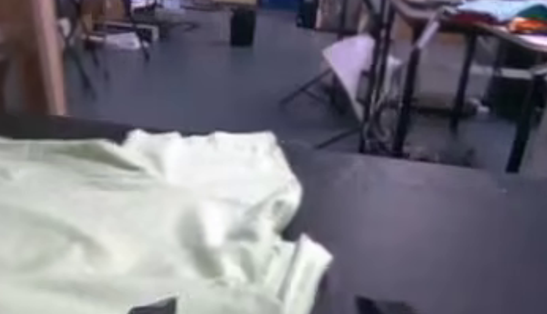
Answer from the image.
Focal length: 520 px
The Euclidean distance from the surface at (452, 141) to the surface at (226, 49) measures 2.61 m.
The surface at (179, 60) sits 4.42 m from the camera.
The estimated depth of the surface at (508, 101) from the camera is 3.72 m.
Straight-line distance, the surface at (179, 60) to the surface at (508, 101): 2.56 m.
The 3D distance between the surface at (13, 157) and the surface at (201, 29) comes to 5.57 m.
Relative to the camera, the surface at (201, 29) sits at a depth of 5.85 m.
